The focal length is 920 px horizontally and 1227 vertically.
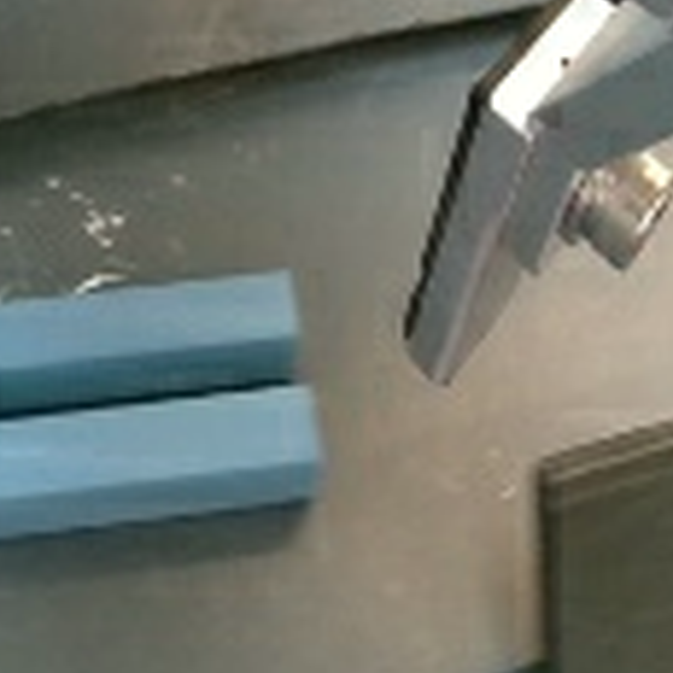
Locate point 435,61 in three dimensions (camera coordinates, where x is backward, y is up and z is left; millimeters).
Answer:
(-282, 62, -29)

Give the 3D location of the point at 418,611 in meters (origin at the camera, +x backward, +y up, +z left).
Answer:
(-0.204, -0.044, -0.017)

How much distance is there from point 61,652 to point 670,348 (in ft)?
0.521

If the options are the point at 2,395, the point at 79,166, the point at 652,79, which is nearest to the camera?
the point at 652,79

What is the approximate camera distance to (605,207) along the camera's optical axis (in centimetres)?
11.7

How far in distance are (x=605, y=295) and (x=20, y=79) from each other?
15.9 centimetres

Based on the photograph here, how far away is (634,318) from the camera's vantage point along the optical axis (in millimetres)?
250

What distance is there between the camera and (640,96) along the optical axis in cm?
10.3

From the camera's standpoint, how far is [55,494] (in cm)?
18.6

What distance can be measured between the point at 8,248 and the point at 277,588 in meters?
0.097

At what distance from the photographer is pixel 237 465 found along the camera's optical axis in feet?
0.642

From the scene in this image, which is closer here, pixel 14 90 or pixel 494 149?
pixel 494 149

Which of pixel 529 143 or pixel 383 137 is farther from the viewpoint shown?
pixel 383 137

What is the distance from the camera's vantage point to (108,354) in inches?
7.97

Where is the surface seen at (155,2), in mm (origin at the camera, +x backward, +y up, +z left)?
(-246, 69, 50)

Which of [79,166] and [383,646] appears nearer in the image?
[383,646]

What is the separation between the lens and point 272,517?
0.208m

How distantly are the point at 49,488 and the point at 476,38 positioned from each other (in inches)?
6.76

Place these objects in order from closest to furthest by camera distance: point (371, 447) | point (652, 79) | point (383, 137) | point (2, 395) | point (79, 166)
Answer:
1. point (652, 79)
2. point (2, 395)
3. point (371, 447)
4. point (79, 166)
5. point (383, 137)

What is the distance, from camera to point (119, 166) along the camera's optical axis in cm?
24.7

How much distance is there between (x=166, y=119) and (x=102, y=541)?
9.9 cm

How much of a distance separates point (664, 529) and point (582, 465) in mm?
21

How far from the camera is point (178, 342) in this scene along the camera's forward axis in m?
0.207
